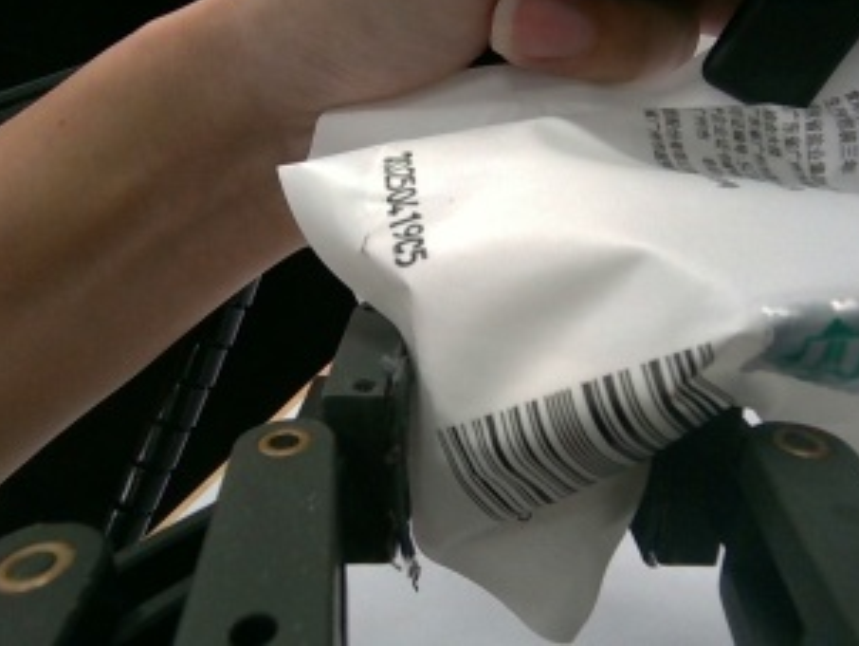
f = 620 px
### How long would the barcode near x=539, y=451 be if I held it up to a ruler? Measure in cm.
3.4

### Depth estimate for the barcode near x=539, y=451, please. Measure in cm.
7.5

